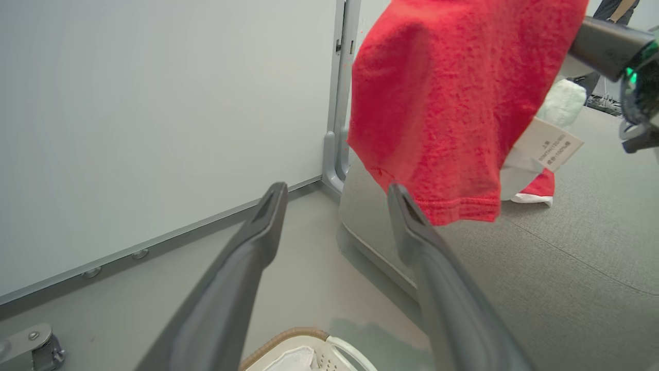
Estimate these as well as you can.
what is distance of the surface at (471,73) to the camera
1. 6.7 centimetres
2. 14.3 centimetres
2
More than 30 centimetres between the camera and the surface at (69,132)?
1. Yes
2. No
1
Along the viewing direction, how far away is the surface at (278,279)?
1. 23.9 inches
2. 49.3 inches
1
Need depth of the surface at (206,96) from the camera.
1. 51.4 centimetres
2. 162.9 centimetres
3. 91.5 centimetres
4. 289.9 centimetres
1
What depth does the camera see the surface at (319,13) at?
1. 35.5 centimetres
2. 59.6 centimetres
2
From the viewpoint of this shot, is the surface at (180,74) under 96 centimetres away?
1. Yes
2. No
1
